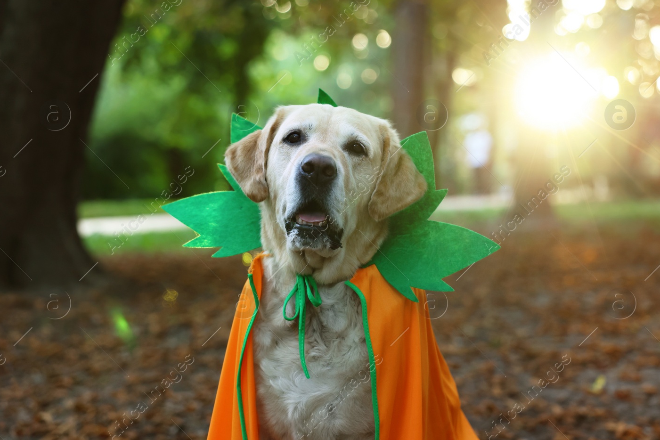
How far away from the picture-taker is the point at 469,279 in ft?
27.2

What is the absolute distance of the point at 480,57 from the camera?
16.3 m

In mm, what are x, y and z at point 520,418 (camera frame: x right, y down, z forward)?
(1457, 1518, 4100)

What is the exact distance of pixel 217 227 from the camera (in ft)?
8.90

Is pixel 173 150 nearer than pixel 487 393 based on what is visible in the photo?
No

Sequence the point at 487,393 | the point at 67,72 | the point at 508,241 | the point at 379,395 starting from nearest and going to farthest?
the point at 379,395 → the point at 487,393 → the point at 67,72 → the point at 508,241

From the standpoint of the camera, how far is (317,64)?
2067 cm

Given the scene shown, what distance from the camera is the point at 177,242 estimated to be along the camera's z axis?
41.3 ft

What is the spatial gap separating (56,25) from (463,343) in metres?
5.73

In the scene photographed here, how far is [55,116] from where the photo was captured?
6369 mm

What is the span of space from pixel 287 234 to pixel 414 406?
931mm

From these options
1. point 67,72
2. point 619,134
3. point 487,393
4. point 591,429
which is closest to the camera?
point 591,429

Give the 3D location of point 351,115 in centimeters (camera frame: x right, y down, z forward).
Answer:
(11, -51, 258)

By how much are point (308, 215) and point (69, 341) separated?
168 inches

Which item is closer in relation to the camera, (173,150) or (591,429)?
(591,429)

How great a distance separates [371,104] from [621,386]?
29.6 meters

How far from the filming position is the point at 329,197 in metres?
2.39

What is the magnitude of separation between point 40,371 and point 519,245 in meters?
8.70

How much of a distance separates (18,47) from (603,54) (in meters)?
10.2

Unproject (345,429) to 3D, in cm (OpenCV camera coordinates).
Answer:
(7, 90, 232)

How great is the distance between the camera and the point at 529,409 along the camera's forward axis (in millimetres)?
4235

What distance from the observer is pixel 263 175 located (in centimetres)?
259
